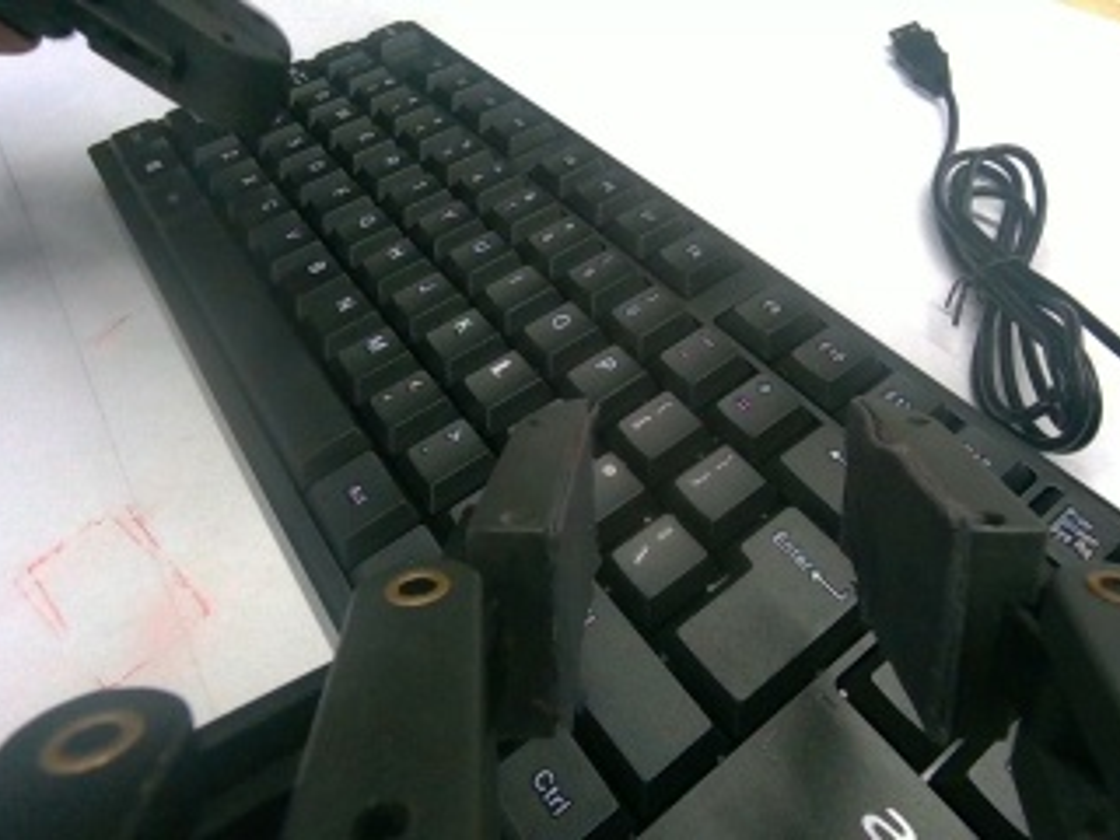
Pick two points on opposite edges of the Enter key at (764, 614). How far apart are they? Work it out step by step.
Actual size ≈ 2.0 cm
Edges: (736, 582), (815, 671)
Size in the image = √((815 - 736)² + (671 - 582)²) = 119 px
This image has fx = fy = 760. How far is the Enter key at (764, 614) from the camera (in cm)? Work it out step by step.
Depth = focal length × actual size / size in the image = 760 × 2.0 / 119 = 12.8 cm
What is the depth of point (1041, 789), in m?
0.07
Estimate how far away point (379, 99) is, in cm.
25.5
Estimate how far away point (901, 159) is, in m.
0.26
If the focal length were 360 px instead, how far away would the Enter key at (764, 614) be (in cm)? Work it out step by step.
Depth = focal length × actual size / size in the image = 360 × 2.0 / 119 = 6.1 cm
